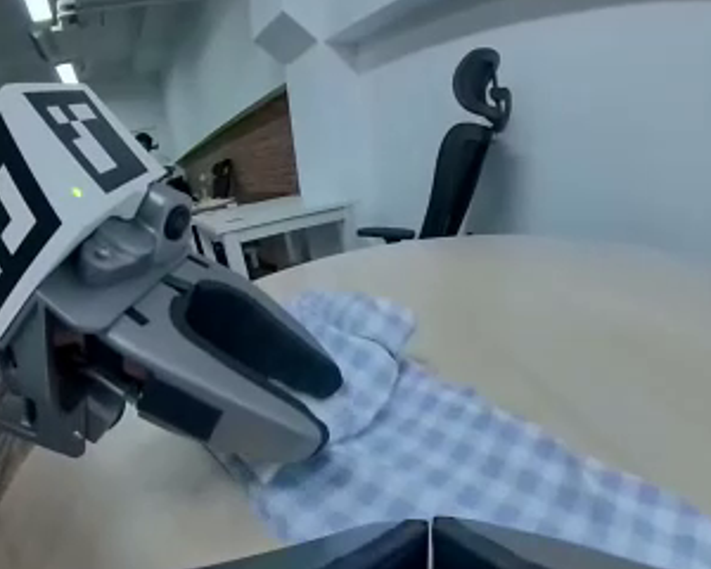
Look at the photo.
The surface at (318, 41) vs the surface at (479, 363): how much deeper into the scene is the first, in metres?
1.27 m.
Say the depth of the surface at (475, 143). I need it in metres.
0.90 m.
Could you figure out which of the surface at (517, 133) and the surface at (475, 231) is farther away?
The surface at (475, 231).
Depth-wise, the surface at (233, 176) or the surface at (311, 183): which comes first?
The surface at (311, 183).
